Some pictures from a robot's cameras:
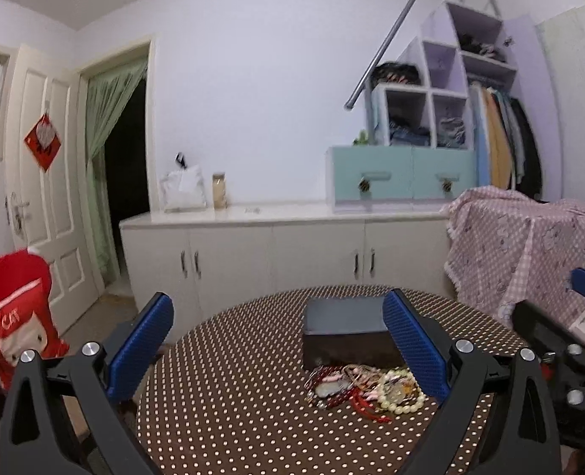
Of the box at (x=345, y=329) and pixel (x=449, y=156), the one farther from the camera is pixel (x=449, y=156).
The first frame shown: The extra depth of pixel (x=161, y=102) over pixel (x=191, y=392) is 109 centimeters.
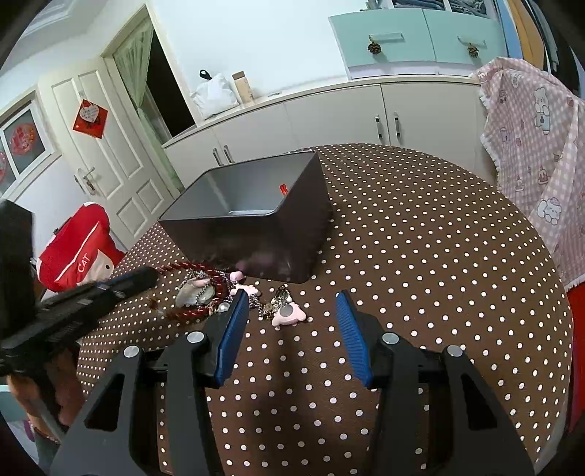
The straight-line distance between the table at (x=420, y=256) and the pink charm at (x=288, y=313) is 11 centimeters.
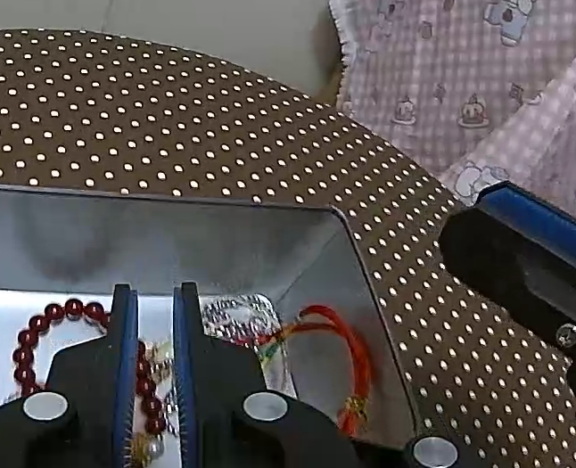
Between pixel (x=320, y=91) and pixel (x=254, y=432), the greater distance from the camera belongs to pixel (x=320, y=91).
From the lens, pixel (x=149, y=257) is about 19 centimeters away.
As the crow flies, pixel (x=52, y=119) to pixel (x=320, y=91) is 94 centimeters.
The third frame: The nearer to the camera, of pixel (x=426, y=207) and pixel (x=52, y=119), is pixel (x=52, y=119).
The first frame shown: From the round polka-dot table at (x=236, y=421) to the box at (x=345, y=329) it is 17 centimeters.
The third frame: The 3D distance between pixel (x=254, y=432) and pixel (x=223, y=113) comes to 26 centimeters.
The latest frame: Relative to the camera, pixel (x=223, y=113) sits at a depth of 32 centimeters.
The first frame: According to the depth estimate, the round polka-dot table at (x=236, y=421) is 23 centimeters from the camera.
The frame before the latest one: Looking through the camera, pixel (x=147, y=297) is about 22 centimeters away.
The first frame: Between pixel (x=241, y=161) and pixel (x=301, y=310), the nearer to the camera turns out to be pixel (x=301, y=310).
